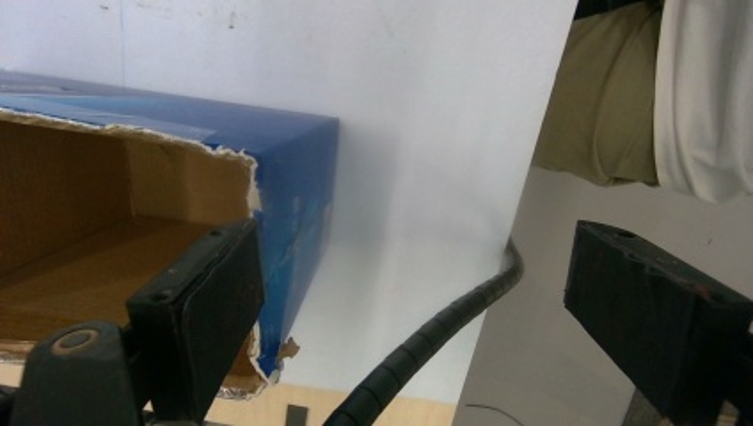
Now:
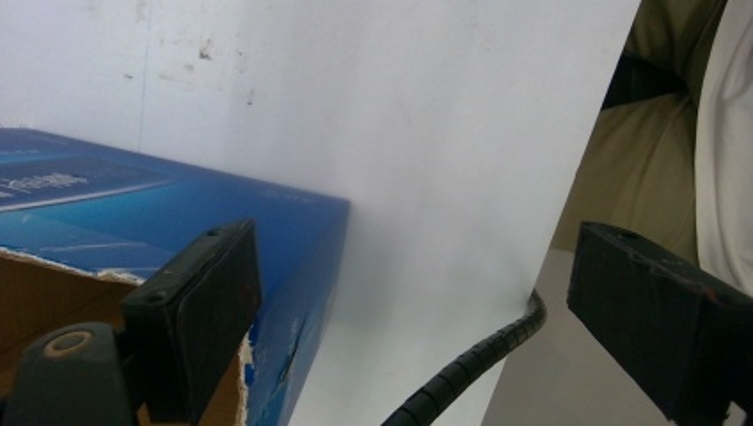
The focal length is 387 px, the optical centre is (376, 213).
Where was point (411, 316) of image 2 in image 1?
[405, 226]
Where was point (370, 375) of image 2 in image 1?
[371, 287]
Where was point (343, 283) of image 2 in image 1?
[338, 199]
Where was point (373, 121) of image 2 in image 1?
[354, 34]
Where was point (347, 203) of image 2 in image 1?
[336, 121]
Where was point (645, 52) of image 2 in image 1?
out of view
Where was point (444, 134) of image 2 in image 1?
[423, 41]
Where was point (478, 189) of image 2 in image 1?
[459, 94]
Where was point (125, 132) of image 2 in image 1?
[107, 67]
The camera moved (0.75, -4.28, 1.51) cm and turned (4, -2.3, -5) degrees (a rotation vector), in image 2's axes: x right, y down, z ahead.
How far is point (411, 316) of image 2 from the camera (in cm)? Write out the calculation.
In image 1: (405, 226)
Lens distortion: small
With the camera's turn undone = (405, 226) rotated by (-4, 2.3, 5) degrees = (418, 256)
Shift in y = 256 - 316 = -60 px
Pixels from centre = 256 - 213 = 43 px
Depth = (focal length · move down - pixels from centre · move ahead) / shift = (387 · (-4.28) - 43 · 1.51) / (-60) = (-1656.36 - 64.93) / (-60) = -1721.29 / (-60) = 28.7 cm
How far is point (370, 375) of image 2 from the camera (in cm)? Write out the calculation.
In image 1: (371, 287)
Lens distortion: small
With the camera's turn undone = (371, 287) rotated by (-4, 2.3, 5) degrees = (379, 315)
Shift in y = 315 - 375 = -60 px
Pixels from centre = 315 - 213 = 102 px
Depth = (focal length · move down - pixels from centre · move ahead) / shift = (387 · (-4.28) - 102 · 1.51) / (-60) = (-1656.36 - 154.02) / (-60) = -1810.38 / (-60) = 30.2 cm
